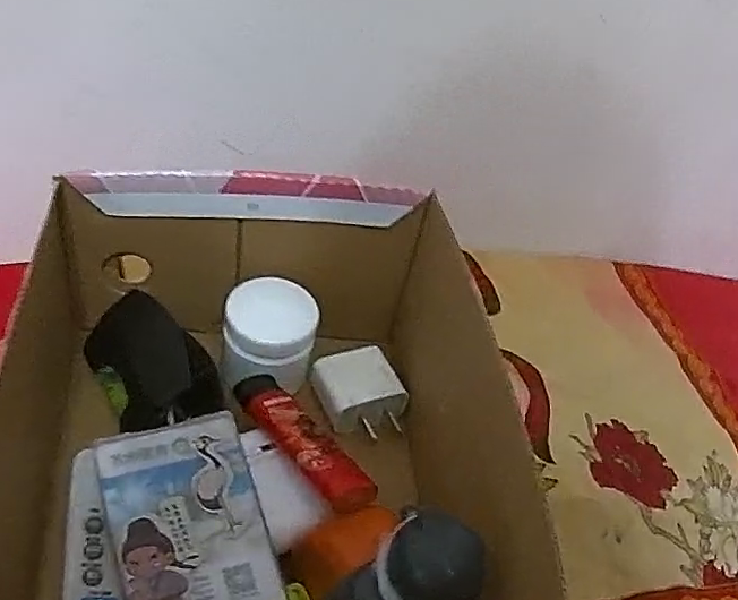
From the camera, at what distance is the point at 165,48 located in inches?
12.94

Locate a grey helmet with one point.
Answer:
(406, 593)

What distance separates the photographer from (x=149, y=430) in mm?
261

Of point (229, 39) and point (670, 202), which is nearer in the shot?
point (229, 39)

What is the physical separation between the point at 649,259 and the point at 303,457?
35.5 centimetres

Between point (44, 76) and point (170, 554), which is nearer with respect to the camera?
point (170, 554)

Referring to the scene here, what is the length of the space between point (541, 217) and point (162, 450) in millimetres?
306

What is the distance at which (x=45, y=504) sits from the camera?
0.25 m

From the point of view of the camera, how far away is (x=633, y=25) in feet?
1.24

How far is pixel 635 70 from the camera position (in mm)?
400

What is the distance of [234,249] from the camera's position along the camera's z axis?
329 millimetres

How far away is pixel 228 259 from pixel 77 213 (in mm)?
75

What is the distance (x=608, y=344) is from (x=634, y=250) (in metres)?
0.12

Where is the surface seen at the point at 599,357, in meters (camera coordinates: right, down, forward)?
(0.141, 0.029, 0.407)

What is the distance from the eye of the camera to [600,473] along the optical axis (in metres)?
0.34

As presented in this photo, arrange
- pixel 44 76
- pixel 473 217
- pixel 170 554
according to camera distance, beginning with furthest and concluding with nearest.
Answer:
1. pixel 473 217
2. pixel 44 76
3. pixel 170 554

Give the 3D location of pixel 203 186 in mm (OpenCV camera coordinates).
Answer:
(-73, -53, 307)

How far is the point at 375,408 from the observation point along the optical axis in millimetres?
320
